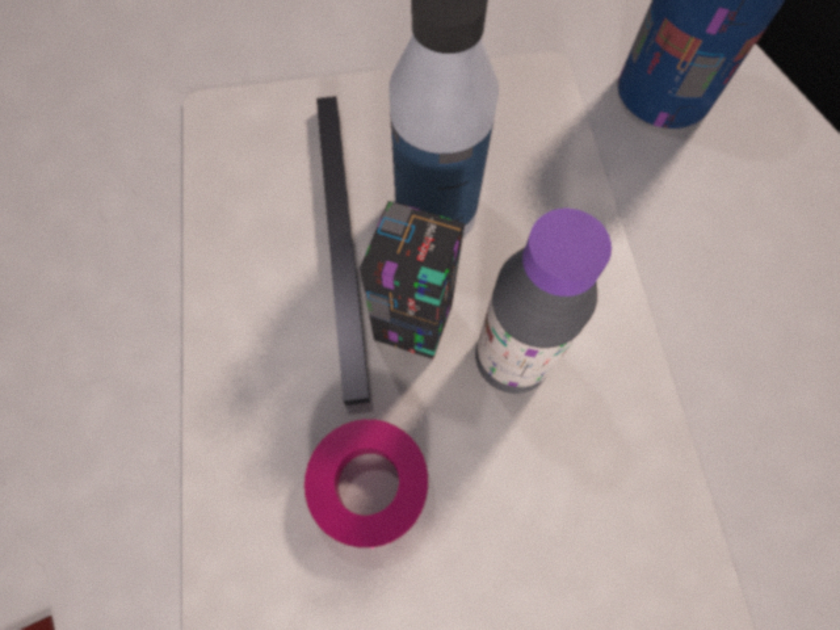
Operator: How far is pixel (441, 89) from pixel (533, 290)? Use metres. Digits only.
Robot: 0.095
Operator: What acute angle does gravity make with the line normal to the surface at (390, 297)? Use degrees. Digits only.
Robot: 90
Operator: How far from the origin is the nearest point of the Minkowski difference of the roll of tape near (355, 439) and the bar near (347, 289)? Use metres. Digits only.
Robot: 0.013
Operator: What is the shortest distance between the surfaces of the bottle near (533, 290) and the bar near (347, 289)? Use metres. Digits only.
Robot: 0.062
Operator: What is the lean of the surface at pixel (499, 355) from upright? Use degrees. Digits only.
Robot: 0
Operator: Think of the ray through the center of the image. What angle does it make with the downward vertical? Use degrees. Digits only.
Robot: 22
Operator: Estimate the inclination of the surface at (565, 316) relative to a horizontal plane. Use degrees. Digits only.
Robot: 72
